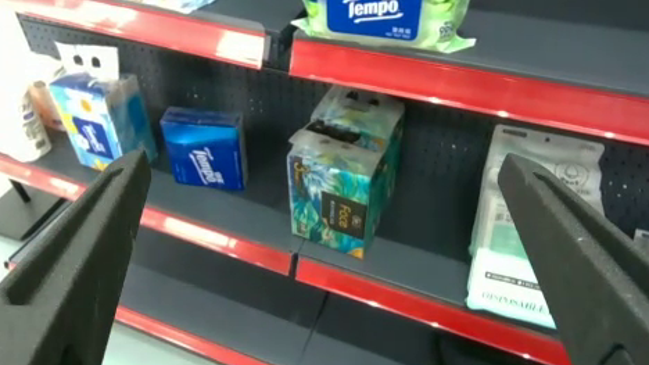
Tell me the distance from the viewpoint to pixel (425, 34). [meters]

0.463 meters

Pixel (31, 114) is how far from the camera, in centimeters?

87.7 centimeters

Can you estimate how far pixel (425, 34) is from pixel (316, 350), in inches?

29.9 inches

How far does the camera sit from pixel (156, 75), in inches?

39.1 inches

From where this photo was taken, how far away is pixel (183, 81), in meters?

0.973 meters

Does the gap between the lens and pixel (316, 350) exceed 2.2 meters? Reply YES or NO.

NO

